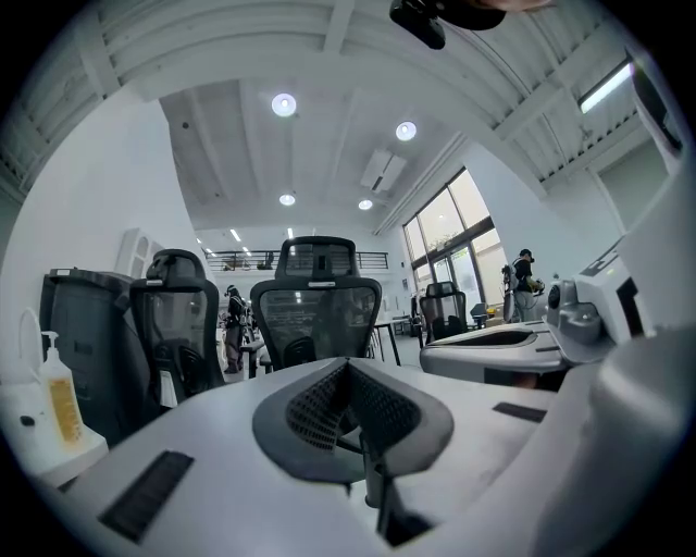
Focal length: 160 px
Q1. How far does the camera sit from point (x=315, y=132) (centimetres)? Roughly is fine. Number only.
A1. 333

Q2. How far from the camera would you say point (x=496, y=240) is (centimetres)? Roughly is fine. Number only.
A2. 304

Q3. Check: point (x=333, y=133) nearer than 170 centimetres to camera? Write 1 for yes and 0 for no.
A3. 0

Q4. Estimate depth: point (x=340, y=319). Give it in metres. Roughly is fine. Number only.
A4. 0.65

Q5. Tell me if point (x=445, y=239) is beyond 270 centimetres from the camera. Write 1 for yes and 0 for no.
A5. 1

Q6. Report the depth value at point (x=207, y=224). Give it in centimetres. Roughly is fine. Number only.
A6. 469

